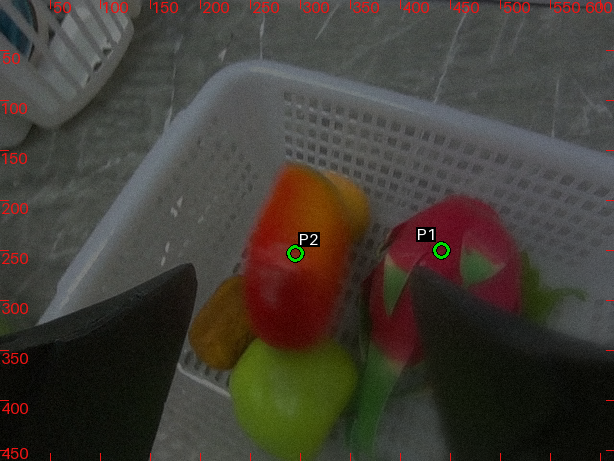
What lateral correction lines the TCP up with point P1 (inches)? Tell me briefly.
It comes to 3.1 inches right.

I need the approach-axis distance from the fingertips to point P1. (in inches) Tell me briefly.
Around 1.9 inches to go.

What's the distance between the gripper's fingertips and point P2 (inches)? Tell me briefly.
About 1.4 inches straight-line.

